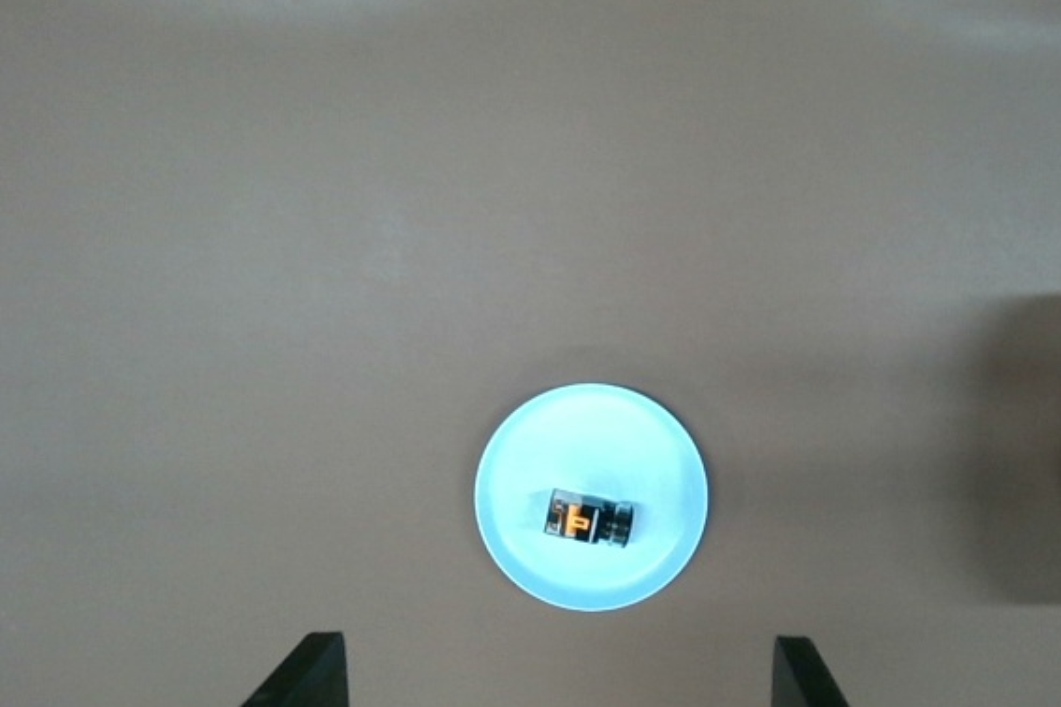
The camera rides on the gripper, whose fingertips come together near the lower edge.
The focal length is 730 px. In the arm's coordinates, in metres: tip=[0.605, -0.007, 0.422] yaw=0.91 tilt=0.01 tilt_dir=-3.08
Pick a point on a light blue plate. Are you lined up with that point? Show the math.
Light blue plate: pixel (609, 442)
Where the gripper would land: (596, 437)
Error right in the image ≈ 0.011 m
Error up in the image ≈ -0.004 m
Image right, in the arm's axes = (cos(yaw), sin(yaw)) = (cos(0.91), sin(0.91)) = (0.614, 0.790)
Image up, in the arm's axes = (-sin(yaw), cos(yaw)) = (-0.790, 0.614)
Move = error right × image right + error up × image up = 0.011 × (0.614, 0.790) + (-0.004) × (-0.790, 0.614) = (0.010, 0.006) m
Goal = tip + move = (0.605, -0.007) + (0.010, 0.006) = (0.615, -0.001) m
Length of the move = √(0.010² + 0.006²) = 0.012 m
Lined up (within 0.02 m)? 0.012 < 0.02, so yes
